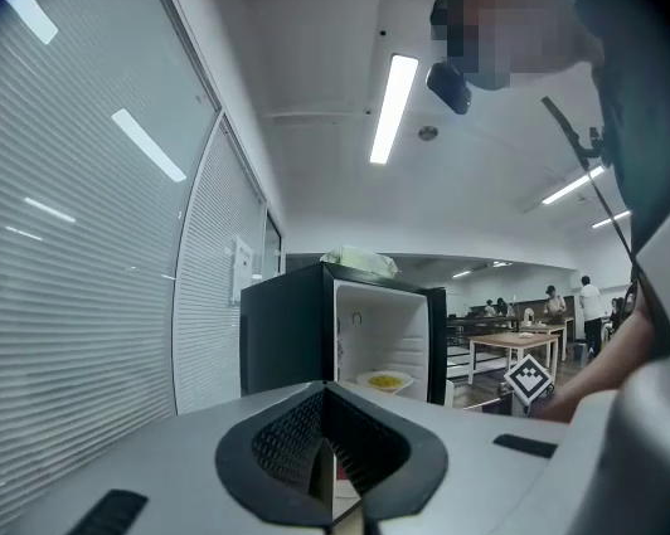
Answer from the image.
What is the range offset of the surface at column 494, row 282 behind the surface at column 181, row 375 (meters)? 3.31 meters
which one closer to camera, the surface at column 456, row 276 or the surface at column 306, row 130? The surface at column 306, row 130
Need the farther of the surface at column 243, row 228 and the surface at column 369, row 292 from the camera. The surface at column 243, row 228
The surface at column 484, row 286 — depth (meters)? 3.89 meters
